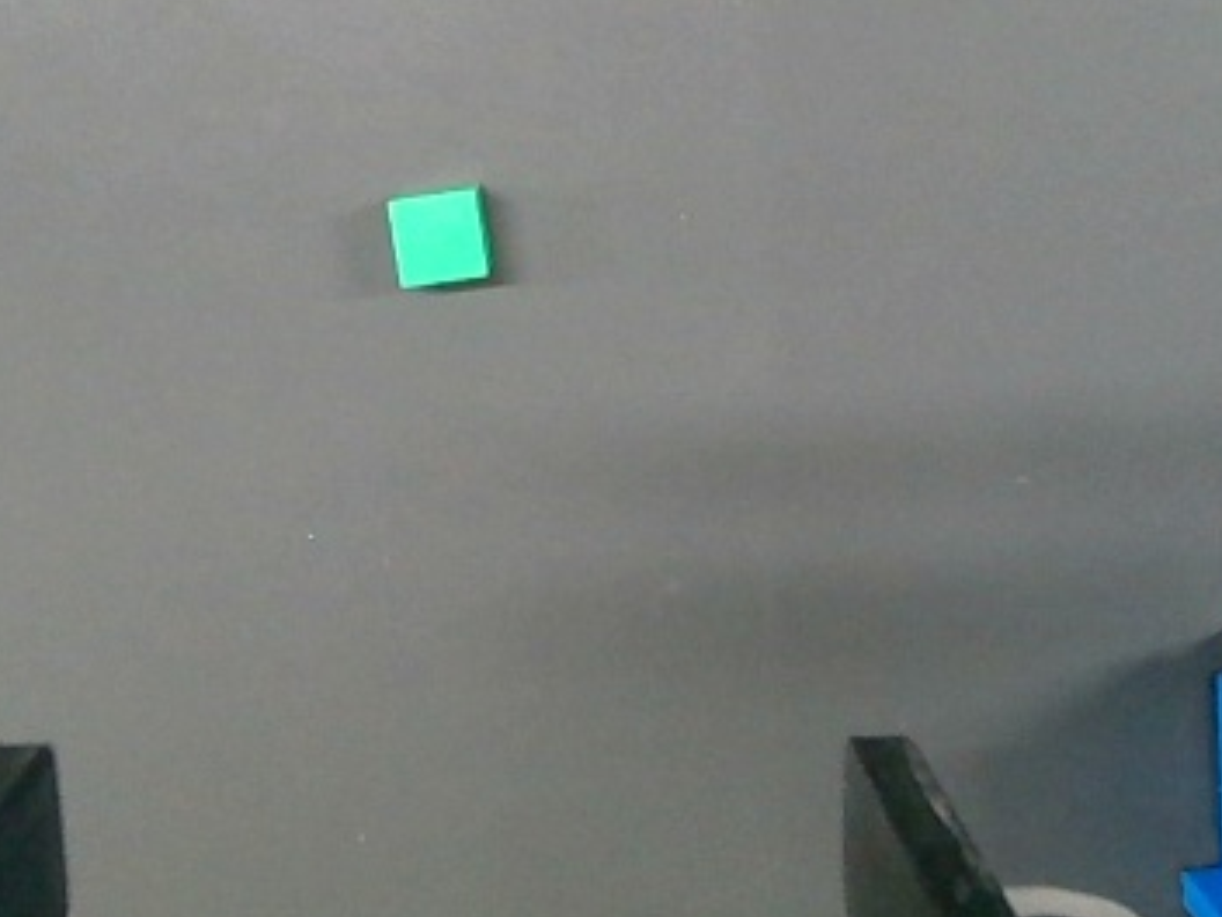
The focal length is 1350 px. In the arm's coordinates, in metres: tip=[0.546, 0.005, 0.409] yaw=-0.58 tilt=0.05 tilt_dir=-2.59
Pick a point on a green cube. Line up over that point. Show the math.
Green cube: at (442, 244)
Going straight down, the gripper lands at: (537, 341)
Offset right in the picture ≈ -0.038 m
Offset up in the picture ≈ 0.042 m
Picture right, in the arm's axes = (cos(yaw), sin(yaw)) = (cos(-0.58), sin(-0.58)) = (0.836, -0.548)
Picture up, in the arm's axes = (-sin(yaw), cos(yaw)) = (0.548, 0.836)
Move = offset right × picture right + offset up × picture up = -0.038 × (0.836, -0.548) + 0.042 × (0.548, 0.836) = (-0.009, 0.056) m
Goal = tip + move = (0.546, 0.005) + (-0.009, 0.056) = (0.537, 0.061) m
Distance to move = √((-0.009)² + 0.056²) = 0.057 m
Already lined up (within 0.02 m)? 0.057 ≥ 0.02, so no
